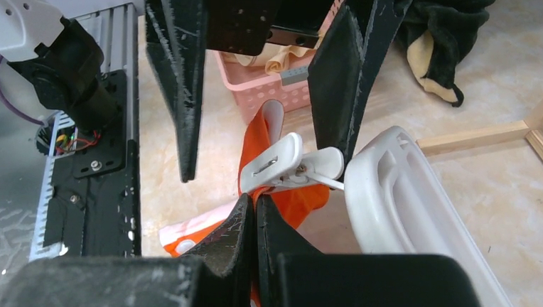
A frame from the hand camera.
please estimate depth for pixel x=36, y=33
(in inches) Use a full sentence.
Along the camera's viewing axis, pixel x=36, y=33 is 12.3 in out.
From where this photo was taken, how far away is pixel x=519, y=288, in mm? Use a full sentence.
Along the camera's viewing axis, pixel x=519, y=288 is 288 mm out.
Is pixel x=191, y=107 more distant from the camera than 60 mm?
Yes
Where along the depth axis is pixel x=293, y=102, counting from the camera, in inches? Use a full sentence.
The distance from the camera to pixel x=293, y=102 is 16.4 in.
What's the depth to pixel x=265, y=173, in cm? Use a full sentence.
The camera sees pixel x=265, y=173 at a depth of 13.9 cm.
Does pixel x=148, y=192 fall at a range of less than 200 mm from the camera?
No
